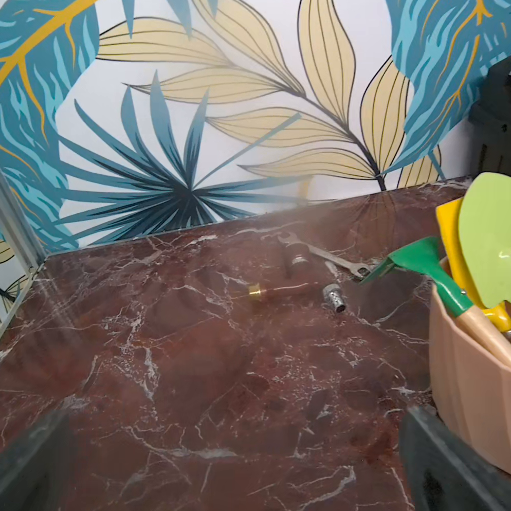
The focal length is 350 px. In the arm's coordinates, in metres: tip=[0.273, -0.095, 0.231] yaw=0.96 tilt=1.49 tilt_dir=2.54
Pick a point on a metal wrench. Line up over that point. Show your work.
Metal wrench: pixel (328, 256)
Spot straight below the gripper: below the image
Error right in the image ~ 0.111 m
Error up in the image ~ 0.343 m
Image right, in the arm's axes = (cos(yaw), sin(yaw)) = (cos(0.96), sin(0.96)) = (0.574, 0.819)
Image up, in the arm's axes = (-sin(yaw), cos(yaw)) = (-0.819, 0.574)
Move = error right * image right + error up * image up = 0.111 * (0.574, 0.819) + 0.343 * (-0.819, 0.574) = (-0.217, 0.288) m
Target = tip + move = (0.273, -0.095) + (-0.217, 0.288) = (0.056, 0.193) m
Distance to move = sqrt((-0.217)**2 + 0.288**2) = 0.361 m
Lined up before moving (within 0.02 m)? 0.361 >= 0.02, so no
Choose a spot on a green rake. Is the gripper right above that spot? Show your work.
Green rake: pixel (419, 261)
Spot straight below the gripper: below the image
Error right in the image ~ 0.133 m
Error up in the image ~ 0.158 m
Image right, in the arm's axes = (cos(yaw), sin(yaw)) = (cos(0.96), sin(0.96)) = (0.574, 0.819)
Image up, in the arm's axes = (-sin(yaw), cos(yaw)) = (-0.819, 0.574)
Move = error right * image right + error up * image up = 0.133 * (0.574, 0.819) + 0.158 * (-0.819, 0.574) = (-0.053, 0.200) m
Target = tip + move = (0.273, -0.095) + (-0.053, 0.200) = (0.220, 0.105) m
Distance to move = sqrt((-0.053)**2 + 0.200**2) = 0.207 m
Lined up (within 0.02 m)? 0.207 >= 0.02, so no
